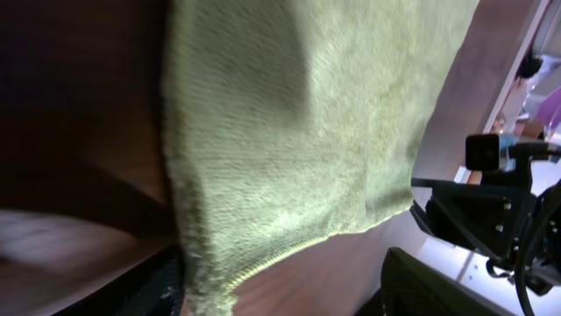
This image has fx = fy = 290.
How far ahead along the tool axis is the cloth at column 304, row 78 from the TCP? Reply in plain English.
The approach-axis offset between the TCP and the cloth at column 304, row 78 is 5.2 cm.
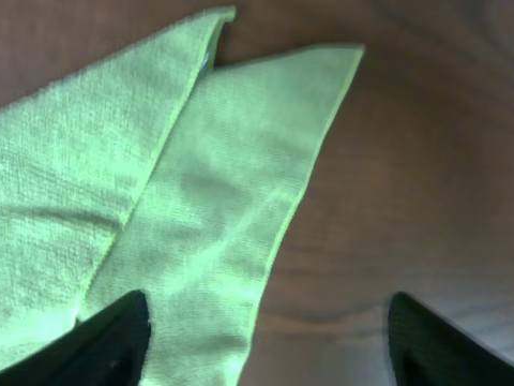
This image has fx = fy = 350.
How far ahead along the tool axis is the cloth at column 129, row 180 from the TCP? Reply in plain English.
The approach-axis offset between the TCP and the cloth at column 129, row 180 is 11.4 cm.
